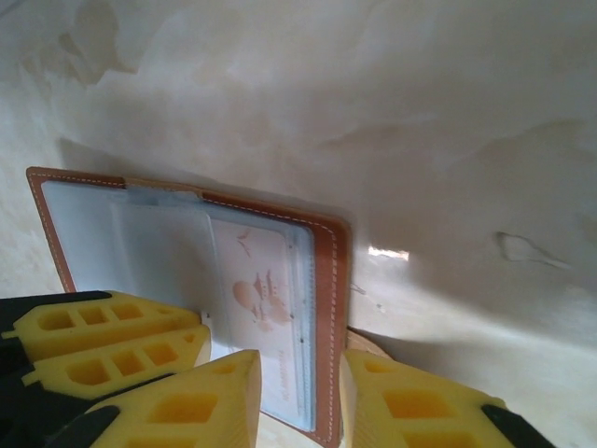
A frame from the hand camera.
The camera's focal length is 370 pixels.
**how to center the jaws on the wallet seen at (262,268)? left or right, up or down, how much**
left by 1.3cm, up by 0.4cm

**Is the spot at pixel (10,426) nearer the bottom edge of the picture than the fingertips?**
yes

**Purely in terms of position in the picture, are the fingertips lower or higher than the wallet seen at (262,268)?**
lower

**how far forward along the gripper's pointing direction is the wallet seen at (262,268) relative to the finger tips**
4.0cm

